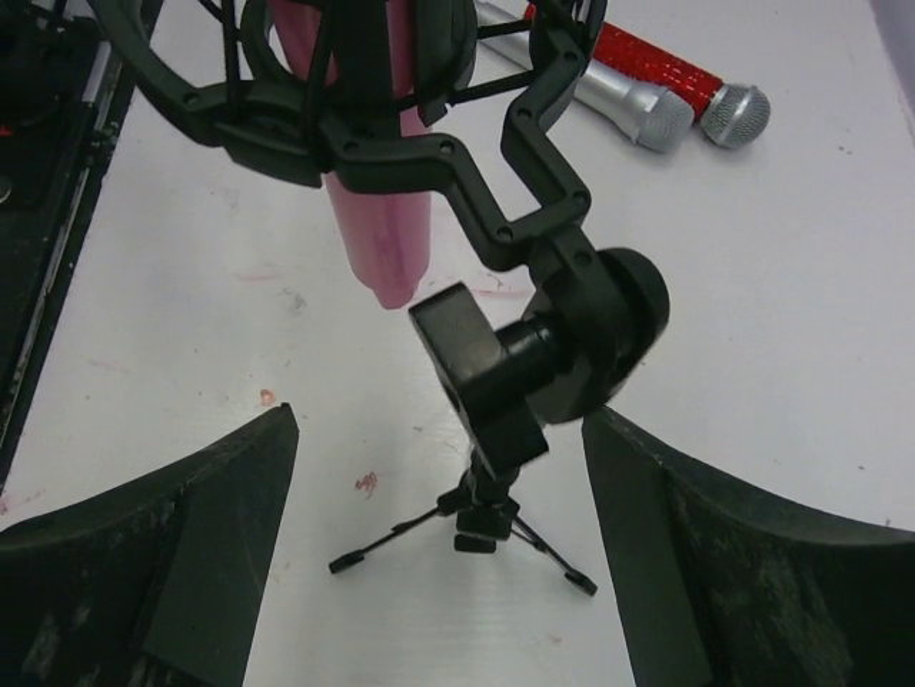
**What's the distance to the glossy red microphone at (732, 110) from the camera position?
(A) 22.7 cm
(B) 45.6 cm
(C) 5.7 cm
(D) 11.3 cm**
B

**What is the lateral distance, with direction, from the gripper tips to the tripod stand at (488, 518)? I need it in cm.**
Right 1.7 cm

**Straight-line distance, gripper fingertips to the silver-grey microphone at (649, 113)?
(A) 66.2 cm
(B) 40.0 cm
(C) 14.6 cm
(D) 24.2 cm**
B

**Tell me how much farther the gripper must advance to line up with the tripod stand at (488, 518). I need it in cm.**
1.1 cm

